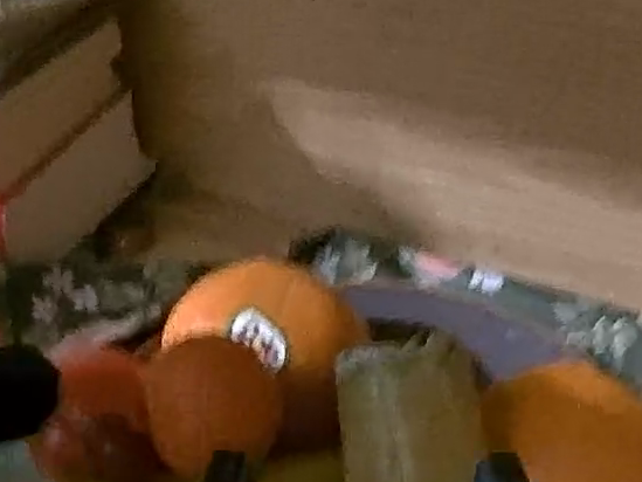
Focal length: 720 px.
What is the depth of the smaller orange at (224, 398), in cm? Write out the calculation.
Physical size ≈ 3.4 cm
Edges: (147, 420), (278, 384)
Apparent size = √((278 − 147)² + (420 − 384)²) = 136 px
Depth = focal length × physical size ÷ apparent size = 720 × 3.4 ÷ 136 = 18.0 cm
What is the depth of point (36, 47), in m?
0.266
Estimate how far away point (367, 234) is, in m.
0.307
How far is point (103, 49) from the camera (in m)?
0.305
